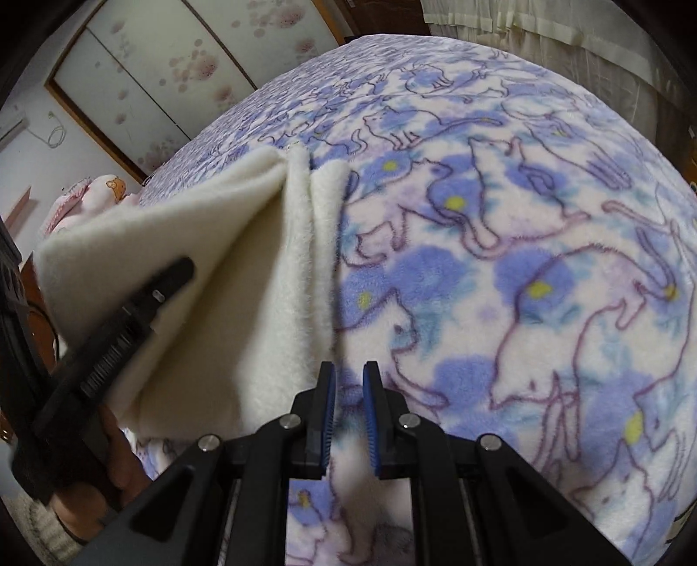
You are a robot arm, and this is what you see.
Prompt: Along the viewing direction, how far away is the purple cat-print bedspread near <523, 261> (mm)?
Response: approx. 122 millimeters

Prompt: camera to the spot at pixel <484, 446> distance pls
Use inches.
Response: approx. 2.4 inches

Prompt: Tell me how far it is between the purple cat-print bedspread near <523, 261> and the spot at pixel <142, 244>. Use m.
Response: approx. 0.207 meters

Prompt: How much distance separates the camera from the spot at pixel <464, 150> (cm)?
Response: approx. 17.3 centimeters

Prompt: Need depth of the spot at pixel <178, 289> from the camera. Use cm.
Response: approx. 13.3 centimeters

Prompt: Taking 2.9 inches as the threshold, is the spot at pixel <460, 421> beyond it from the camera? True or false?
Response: true

